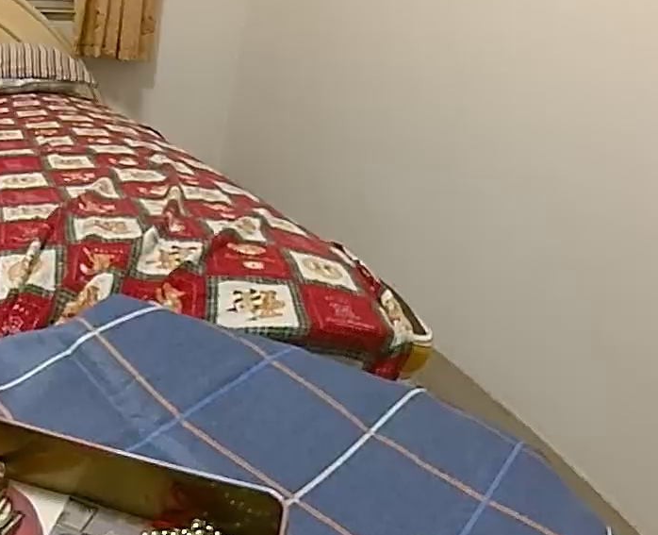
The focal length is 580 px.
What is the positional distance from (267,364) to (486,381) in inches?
49.37

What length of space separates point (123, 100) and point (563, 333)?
1.928m

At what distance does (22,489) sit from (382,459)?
22.8cm

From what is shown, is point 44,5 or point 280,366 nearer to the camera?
point 280,366

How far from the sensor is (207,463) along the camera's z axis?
1.067 feet

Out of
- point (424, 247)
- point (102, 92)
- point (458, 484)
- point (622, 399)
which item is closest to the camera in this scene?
point (458, 484)

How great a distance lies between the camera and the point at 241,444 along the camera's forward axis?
34.6cm

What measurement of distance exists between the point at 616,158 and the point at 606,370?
19.52 inches

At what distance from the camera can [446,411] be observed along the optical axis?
436 mm

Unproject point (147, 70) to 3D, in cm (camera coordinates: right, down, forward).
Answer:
(-73.3, -87.7, 230.6)

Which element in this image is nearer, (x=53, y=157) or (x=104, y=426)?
(x=104, y=426)

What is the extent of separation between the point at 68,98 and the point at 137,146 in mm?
776

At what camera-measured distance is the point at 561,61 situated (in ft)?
4.332

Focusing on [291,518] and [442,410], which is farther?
[442,410]

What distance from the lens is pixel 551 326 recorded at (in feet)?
4.538

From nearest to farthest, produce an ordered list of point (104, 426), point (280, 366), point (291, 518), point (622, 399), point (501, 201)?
1. point (291, 518)
2. point (104, 426)
3. point (280, 366)
4. point (622, 399)
5. point (501, 201)

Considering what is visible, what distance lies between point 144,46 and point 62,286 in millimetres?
2016

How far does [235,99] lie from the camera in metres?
2.561

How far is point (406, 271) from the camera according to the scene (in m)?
1.785

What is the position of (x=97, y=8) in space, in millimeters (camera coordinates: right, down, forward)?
(-833, -1058, 1971)

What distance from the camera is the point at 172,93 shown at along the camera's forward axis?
2420 mm

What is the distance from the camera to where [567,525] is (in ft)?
1.120

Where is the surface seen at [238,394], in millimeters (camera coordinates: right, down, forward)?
(-62, 87, 384)
